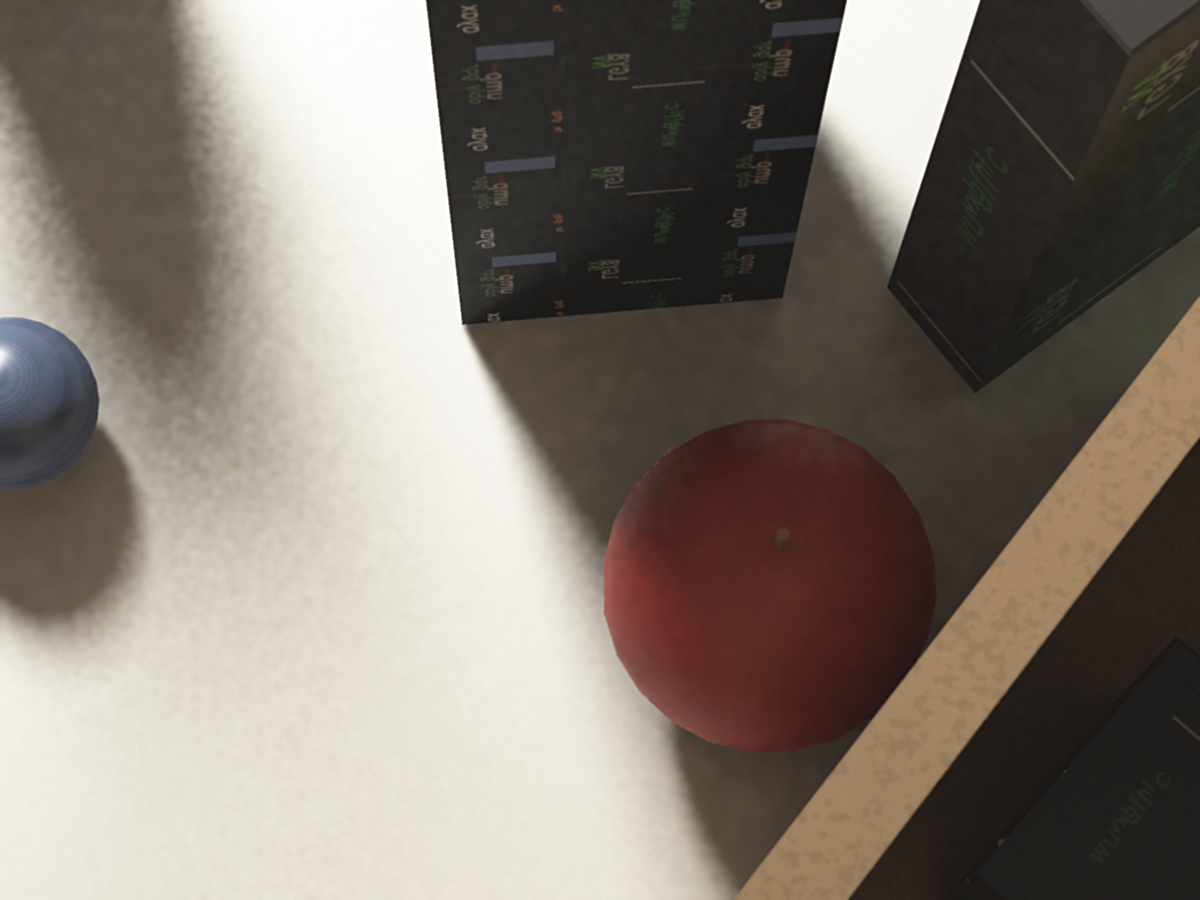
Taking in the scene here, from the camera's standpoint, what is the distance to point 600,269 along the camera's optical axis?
2.104 ft

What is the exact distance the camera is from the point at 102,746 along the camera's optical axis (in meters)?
0.640

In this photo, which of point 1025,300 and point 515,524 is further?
point 515,524

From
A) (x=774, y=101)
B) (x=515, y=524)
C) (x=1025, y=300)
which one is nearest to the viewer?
(x=774, y=101)

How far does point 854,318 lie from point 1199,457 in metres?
0.088

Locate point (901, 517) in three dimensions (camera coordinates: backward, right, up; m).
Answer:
(-0.599, 0.065, -0.015)

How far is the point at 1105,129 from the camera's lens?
0.517m

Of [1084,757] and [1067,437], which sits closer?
[1084,757]

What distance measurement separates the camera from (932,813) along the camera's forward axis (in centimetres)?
63.5

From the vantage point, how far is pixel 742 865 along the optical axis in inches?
24.96

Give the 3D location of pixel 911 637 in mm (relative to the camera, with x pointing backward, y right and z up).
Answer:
(-599, 67, -40)

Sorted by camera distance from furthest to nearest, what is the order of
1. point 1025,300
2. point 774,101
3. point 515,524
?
point 515,524 > point 1025,300 > point 774,101

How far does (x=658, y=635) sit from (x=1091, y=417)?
0.447 feet

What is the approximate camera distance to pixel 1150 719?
57.6cm

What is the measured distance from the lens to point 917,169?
0.683 m

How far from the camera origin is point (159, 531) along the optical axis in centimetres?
65.5

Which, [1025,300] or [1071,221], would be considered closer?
[1071,221]

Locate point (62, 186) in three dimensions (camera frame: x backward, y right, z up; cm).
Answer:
(-67.9, -13.1, 6.4)

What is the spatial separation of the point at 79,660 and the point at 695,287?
0.169 m

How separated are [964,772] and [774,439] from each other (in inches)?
3.78

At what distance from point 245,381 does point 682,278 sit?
10.8 cm

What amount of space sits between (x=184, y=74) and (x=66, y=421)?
106 millimetres

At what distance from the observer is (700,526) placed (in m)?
0.589
